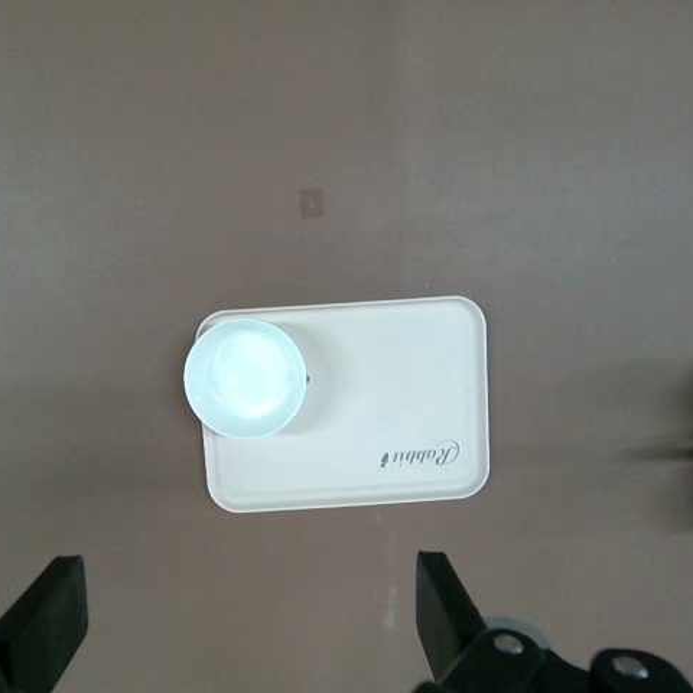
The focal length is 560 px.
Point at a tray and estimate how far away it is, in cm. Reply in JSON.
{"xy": [389, 429], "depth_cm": 60.5}
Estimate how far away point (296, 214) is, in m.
0.583
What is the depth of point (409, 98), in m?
0.570
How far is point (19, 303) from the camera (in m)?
0.591
